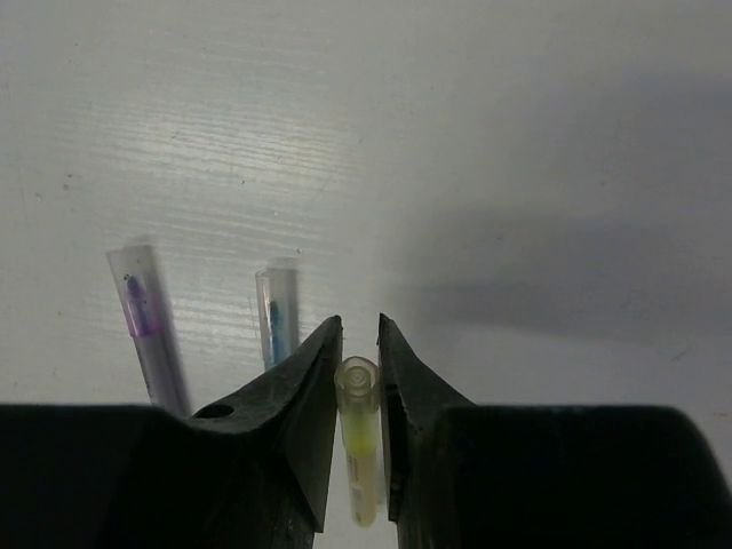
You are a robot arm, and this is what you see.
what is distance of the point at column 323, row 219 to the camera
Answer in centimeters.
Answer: 17.4
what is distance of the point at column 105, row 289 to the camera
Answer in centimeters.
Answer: 19.4
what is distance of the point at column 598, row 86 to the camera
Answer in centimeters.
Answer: 15.1
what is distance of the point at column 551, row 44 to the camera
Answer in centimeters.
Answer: 14.9
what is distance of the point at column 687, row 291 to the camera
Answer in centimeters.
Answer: 16.5
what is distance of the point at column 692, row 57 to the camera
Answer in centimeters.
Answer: 14.5
